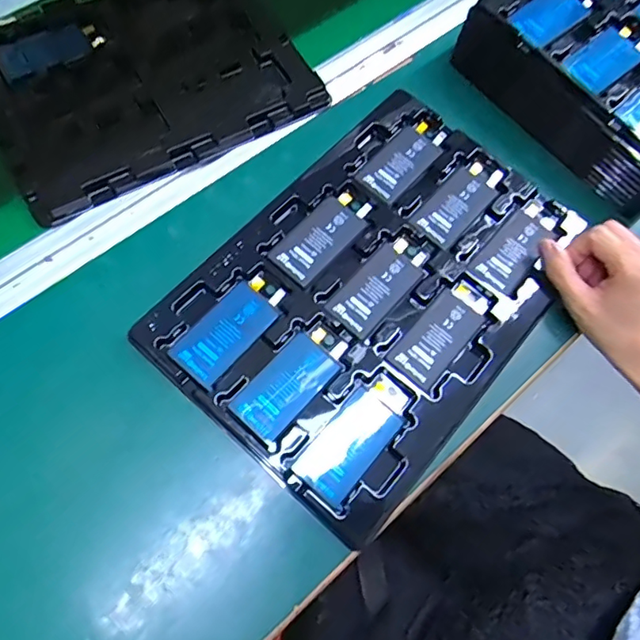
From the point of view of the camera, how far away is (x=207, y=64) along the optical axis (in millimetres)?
498

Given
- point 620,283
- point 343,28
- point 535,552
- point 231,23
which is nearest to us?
point 620,283

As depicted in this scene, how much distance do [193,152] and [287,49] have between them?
14.1cm

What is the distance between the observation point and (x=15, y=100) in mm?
465

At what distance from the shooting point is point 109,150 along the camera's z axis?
459 millimetres

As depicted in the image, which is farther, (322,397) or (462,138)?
(462,138)

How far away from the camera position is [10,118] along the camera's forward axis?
458 mm

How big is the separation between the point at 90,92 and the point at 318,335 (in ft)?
0.993

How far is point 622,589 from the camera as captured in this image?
0.420 m

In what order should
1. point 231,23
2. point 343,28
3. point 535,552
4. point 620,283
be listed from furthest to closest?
point 343,28
point 231,23
point 535,552
point 620,283

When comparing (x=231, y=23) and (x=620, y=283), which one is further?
(x=231, y=23)

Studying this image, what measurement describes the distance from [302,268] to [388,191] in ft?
0.344

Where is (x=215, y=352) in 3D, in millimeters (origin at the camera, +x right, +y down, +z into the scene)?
(-79, 24, 402)

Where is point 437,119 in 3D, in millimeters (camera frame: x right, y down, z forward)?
(107, -183, 488)

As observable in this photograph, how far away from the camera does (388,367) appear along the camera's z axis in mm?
405

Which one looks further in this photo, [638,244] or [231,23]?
[231,23]

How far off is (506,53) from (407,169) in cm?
13.3

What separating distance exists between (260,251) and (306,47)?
0.816m

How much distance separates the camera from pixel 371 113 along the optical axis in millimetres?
489

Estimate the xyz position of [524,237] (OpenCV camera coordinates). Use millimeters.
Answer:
(174, -70, 455)

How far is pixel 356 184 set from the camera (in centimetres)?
46.3

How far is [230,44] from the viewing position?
507mm

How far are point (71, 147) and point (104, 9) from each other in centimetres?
14.9
